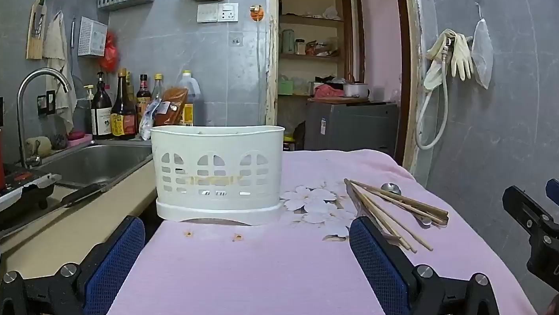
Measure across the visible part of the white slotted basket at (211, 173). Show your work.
Actual size ~ 17.5 cm
Edges: (155, 175), (280, 175)
Size in pixels = 280 - 155 = 125 px
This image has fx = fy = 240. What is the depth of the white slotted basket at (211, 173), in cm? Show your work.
Depth = focal length * actual size / size in pixels = 240 * 17.5 / 125 = 33.6 cm
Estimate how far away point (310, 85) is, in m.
2.10
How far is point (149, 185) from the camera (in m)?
0.43
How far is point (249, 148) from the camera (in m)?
0.30
